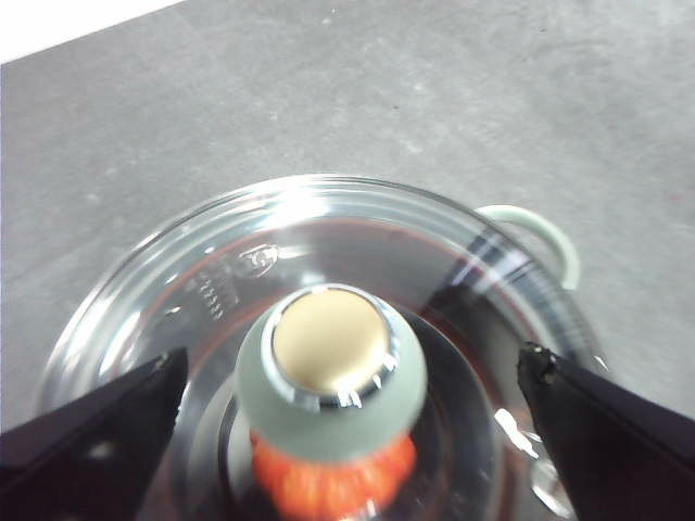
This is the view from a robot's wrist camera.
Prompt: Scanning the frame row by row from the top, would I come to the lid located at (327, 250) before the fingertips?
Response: Yes.

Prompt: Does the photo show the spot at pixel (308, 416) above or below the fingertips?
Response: Below.

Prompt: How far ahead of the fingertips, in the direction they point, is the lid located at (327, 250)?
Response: ~15.1 centimeters.

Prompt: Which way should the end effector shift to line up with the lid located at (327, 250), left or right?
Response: Left.

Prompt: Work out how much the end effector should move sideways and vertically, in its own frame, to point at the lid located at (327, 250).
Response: 1.6 centimeters left and 2.1 centimeters down.

